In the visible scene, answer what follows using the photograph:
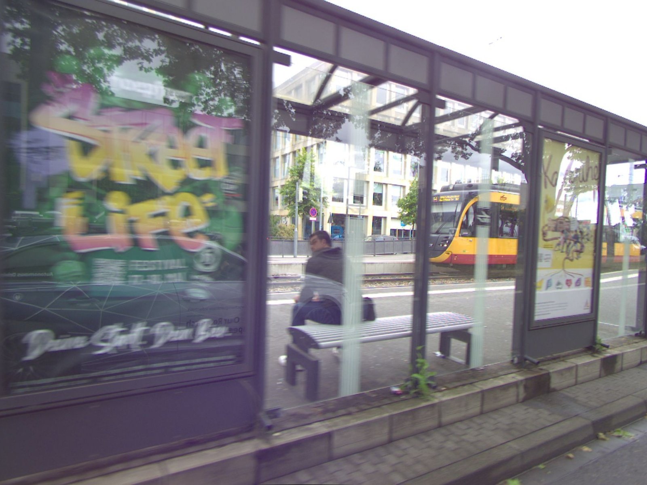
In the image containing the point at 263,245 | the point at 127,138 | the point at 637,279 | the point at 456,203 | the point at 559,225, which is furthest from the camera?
the point at 456,203

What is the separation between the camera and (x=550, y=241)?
4.17m

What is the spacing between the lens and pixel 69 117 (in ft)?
5.99

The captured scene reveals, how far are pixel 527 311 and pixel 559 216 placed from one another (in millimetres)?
1055

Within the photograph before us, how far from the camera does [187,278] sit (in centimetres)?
213

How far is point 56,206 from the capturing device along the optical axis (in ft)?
5.99

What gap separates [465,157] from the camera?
602cm

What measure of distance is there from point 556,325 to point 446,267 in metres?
15.7

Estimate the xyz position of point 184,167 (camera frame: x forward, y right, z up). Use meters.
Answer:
(2.12, -0.76, 0.39)

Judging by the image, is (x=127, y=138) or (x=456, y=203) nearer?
(x=127, y=138)

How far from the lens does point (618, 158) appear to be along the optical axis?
16.8ft

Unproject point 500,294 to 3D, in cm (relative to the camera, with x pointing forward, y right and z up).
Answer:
(807, 349, -100)

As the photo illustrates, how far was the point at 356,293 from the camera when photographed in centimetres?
282

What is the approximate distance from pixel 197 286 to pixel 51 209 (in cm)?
78

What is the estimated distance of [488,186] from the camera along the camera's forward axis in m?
3.57

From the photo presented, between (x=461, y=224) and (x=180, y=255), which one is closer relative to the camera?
(x=180, y=255)

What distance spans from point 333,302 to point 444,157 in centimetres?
360

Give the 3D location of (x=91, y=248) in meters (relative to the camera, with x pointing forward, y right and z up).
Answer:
(1.90, -1.14, -0.03)

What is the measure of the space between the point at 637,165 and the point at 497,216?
516 inches

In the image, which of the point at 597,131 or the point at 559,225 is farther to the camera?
the point at 597,131

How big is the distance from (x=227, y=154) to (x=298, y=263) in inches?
51.4

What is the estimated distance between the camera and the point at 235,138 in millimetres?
2254

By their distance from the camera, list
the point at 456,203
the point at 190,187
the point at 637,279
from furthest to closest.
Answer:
the point at 456,203 > the point at 637,279 > the point at 190,187
